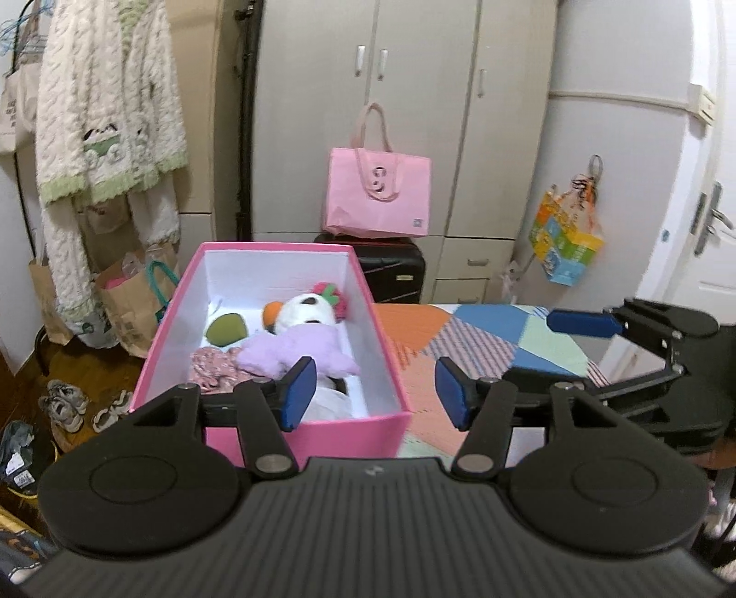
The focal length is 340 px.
The depth of pixel [222, 206] is 47.6 inches.
The distance of pixel [222, 206] from pixel [418, 159] is about 29.6 inches.
The range from the camera to pixel [318, 95] is 37.0 inches.
